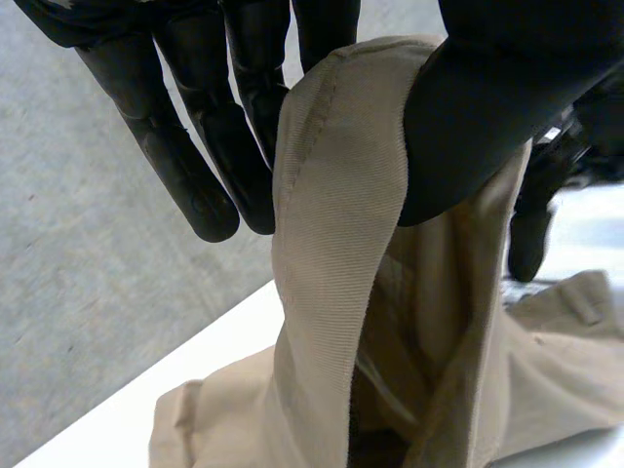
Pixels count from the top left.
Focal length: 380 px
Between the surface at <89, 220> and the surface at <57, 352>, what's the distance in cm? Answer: 19.9
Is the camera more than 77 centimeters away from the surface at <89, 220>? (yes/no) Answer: no
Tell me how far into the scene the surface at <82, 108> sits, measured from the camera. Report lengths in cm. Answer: 55.3
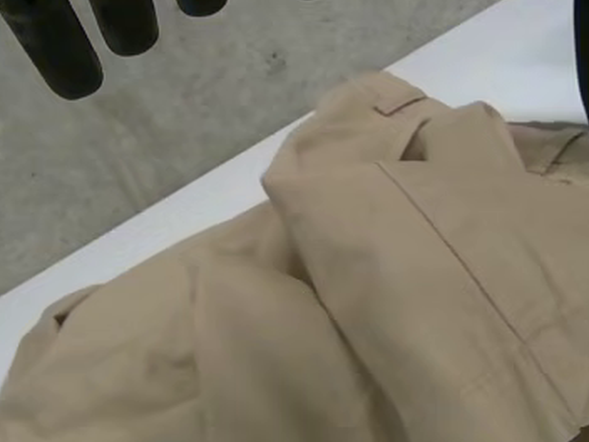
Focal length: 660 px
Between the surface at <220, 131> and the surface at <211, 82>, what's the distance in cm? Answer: 5.4
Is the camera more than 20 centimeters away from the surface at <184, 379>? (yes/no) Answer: yes
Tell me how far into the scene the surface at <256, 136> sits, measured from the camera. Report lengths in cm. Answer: 76.7
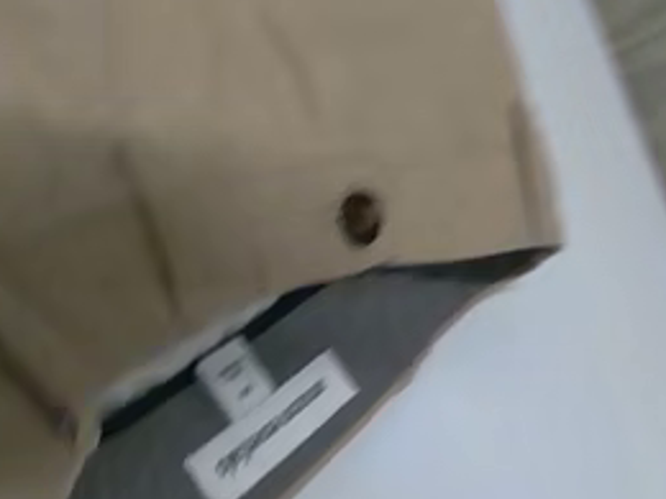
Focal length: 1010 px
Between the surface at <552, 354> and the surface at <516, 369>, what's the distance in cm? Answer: 3.6
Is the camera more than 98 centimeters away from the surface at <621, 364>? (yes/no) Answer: no
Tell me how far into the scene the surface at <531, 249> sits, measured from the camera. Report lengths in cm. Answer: 37.6
